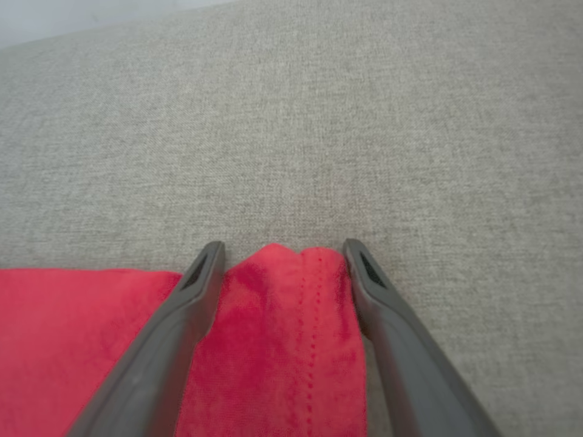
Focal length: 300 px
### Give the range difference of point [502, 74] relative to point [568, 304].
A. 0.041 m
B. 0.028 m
A

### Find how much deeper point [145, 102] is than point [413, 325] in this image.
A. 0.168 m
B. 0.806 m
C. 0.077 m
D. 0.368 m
C

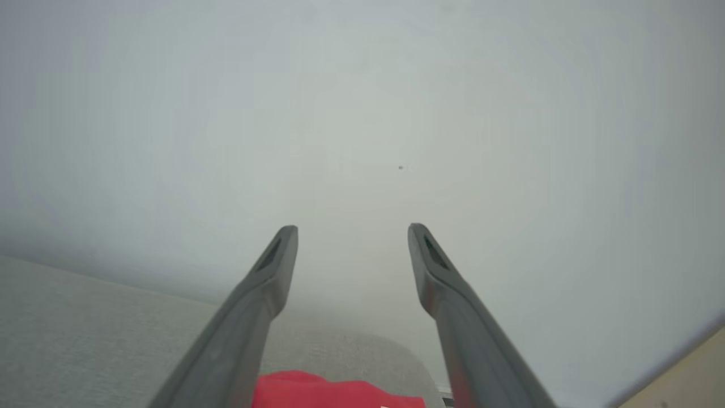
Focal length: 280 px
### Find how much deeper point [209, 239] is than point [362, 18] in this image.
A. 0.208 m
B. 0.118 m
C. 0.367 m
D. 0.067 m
B

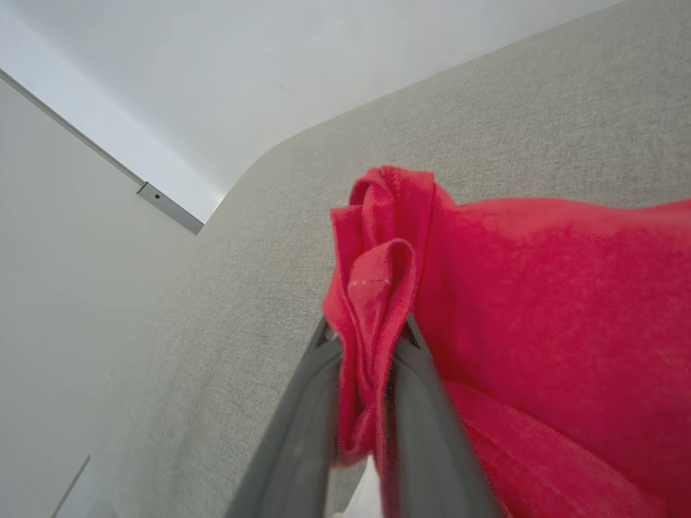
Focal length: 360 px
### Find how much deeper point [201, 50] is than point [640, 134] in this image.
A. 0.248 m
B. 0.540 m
B

